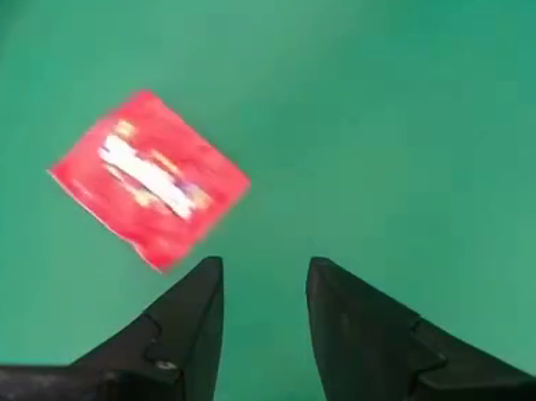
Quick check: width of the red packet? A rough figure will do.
9 centimetres
